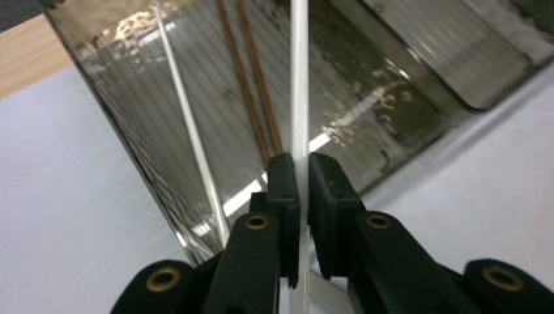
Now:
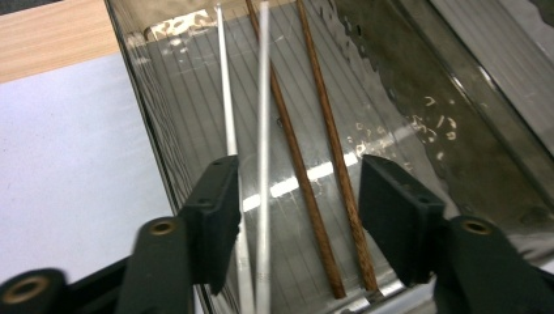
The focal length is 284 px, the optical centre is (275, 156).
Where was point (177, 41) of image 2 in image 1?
[125, 43]
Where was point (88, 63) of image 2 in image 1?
[49, 79]
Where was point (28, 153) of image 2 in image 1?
[14, 167]
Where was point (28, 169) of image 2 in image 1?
[18, 180]
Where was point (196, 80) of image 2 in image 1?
[149, 74]
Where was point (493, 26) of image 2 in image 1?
out of view
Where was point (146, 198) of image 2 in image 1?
[127, 182]
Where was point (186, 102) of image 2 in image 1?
[144, 95]
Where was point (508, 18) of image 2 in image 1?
out of view
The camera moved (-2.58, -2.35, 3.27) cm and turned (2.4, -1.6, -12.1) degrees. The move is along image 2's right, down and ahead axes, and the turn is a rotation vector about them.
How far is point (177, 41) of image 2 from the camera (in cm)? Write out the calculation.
In image 1: (125, 43)
Lens distortion: small
With the camera's turn undone = (125, 43) rotated by (-2.4, 1.6, 12.1) degrees = (162, 31)
Disparity in x = 162 - 177 = -15 px
Pixels from centre = 162 - 275 = -113 px
Depth = (focal length × move right - pixels from centre × move ahead) / disparity = (284 × (-2.58) - (-113) × 3.27) / (-15) = (-732.72 - (-369.51)) / (-15) = -363.21 / (-15) = 24.2 cm
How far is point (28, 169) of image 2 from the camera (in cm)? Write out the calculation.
In image 1: (18, 180)
Lens distortion: small
With the camera's turn undone = (18, 180) rotated by (-2.4, 1.6, 12.1) degrees = (31, 139)
Disparity in y = 139 - 169 = -30 px
Pixels from centre = 139 - 156 = -17 px
Depth = (focal length × move down - pixels from centre × move ahead) / disparity = (284 × (-2.35) - (-17) × 3.27) / (-30) = (-667.4 - (-55.59)) / (-30) = -611.81 / (-30) = 20.4 cm
